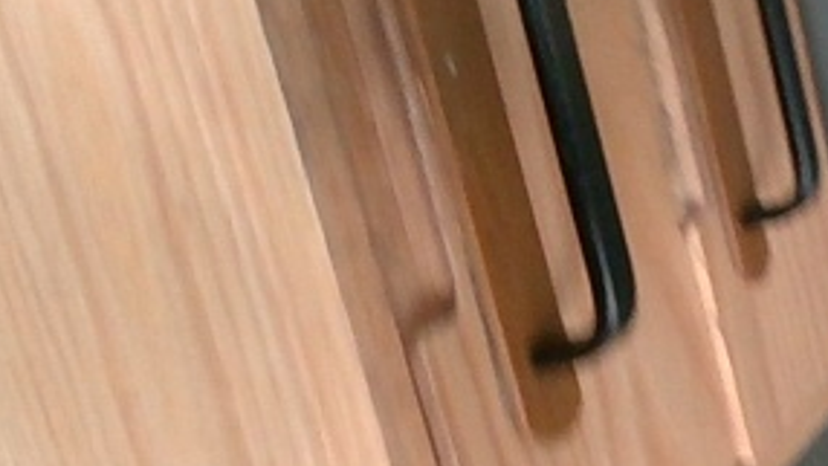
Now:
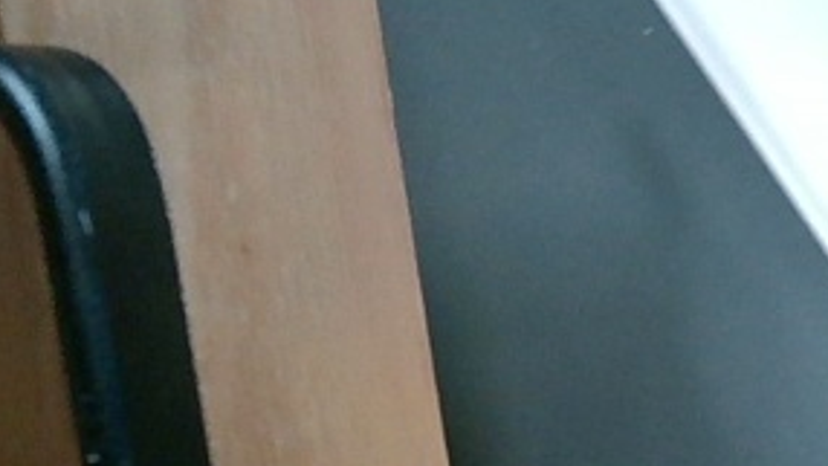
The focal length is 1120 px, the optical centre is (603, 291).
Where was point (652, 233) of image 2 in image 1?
out of view
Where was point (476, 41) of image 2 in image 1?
out of view
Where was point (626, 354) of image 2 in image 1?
out of view
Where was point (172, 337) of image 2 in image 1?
on the gripper
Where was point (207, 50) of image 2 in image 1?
out of view
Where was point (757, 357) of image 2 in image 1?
out of view
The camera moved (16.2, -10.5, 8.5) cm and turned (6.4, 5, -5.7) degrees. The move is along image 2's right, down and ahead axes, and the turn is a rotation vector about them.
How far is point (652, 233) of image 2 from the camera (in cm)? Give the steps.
Match in image 1: out of view, so can't triangulate
Depth ≈ 38.5 cm
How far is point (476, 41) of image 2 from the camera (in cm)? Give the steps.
Match in image 1: out of view, so can't triangulate
Depth ≈ 40.2 cm
